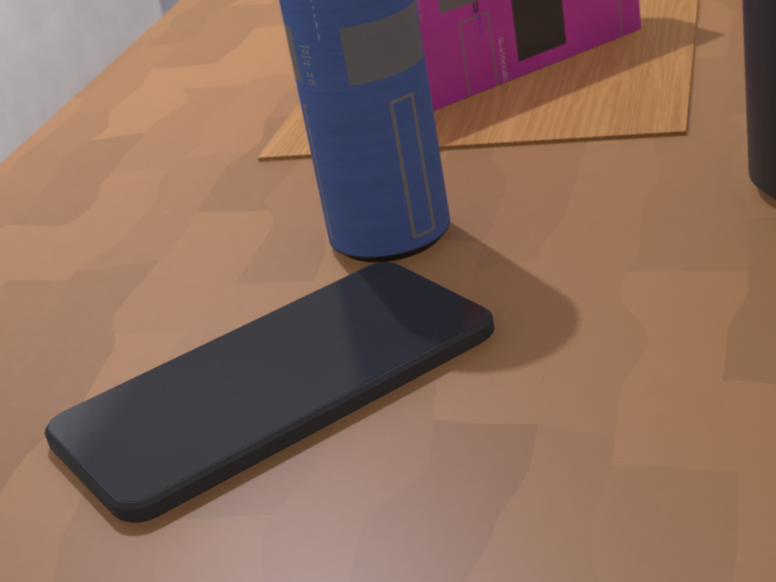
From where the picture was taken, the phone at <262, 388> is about 18 inches away.
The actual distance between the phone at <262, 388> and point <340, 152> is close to 4 inches.
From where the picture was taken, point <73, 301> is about 22 inches away.
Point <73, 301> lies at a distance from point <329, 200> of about 5 inches.
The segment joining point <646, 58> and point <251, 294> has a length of 11 inches.
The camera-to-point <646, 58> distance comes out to 28 inches.
